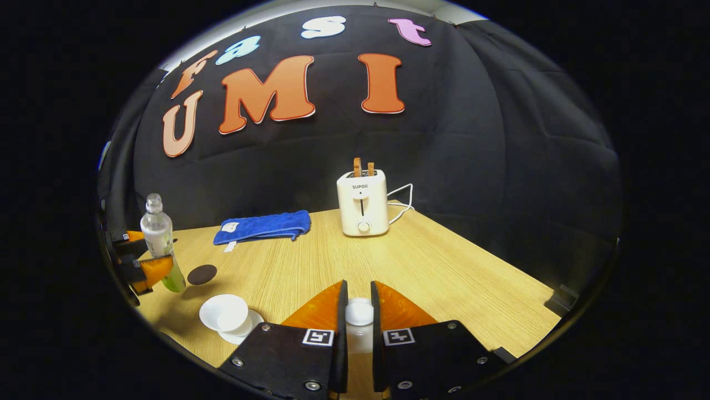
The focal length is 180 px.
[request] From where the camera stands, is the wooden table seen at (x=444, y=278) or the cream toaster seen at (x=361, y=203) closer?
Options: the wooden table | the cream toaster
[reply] the wooden table
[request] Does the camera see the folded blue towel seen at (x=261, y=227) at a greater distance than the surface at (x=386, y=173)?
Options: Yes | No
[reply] No
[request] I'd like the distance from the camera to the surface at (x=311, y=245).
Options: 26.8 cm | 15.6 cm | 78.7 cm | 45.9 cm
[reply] 45.9 cm
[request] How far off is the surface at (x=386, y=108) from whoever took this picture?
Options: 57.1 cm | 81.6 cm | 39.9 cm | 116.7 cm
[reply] 57.1 cm
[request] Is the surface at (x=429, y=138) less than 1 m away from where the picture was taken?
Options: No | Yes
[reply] Yes
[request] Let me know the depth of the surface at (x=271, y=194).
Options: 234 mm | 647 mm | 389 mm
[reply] 647 mm
